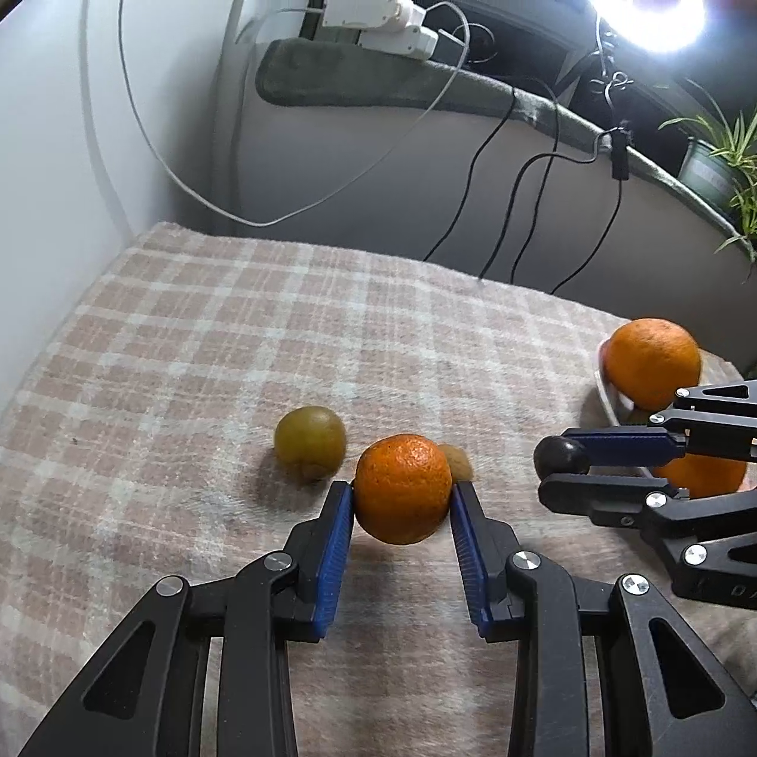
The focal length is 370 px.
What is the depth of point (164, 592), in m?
0.06
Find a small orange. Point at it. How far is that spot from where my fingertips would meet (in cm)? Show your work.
Where the fingertips would meet: at (401, 493), depth ≈ 13.1 cm
Small orange: at (402, 487), depth ≈ 11.1 cm
Ahead = object depth − fingertip depth = 11.1 − 13.1 = -2.0 cm
Right of the fingertips ≈ 0.0 cm
Down from the fingertips ≈ -0.7 cm
Straight-line distance = √(ahead² + right² + down²) = √((-2.0)² + 0.0² + (-0.7)²) = 2.1 cm
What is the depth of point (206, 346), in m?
0.19
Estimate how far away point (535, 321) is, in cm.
30.3
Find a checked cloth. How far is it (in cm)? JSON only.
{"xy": [200, 371], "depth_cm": 18.0}
